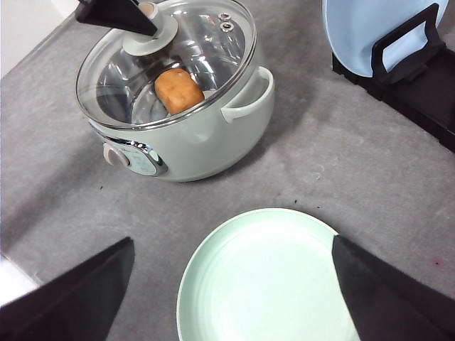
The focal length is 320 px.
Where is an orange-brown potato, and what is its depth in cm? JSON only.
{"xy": [175, 89], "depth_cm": 42.4}
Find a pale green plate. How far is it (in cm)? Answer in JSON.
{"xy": [259, 280], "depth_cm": 35.5}
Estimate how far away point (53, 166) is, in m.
0.555
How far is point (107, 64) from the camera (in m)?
0.455
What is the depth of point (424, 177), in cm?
37.5
